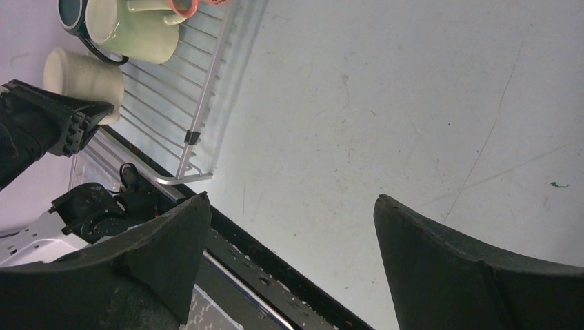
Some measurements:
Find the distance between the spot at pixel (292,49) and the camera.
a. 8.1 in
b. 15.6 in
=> b. 15.6 in
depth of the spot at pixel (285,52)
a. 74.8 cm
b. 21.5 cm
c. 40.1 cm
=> c. 40.1 cm
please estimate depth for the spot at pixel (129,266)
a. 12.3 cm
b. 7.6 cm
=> b. 7.6 cm
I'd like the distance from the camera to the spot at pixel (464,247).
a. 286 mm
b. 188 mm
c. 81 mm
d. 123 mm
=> c. 81 mm
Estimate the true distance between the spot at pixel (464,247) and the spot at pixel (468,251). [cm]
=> 0.3 cm
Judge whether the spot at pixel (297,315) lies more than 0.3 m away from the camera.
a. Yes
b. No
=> a. Yes
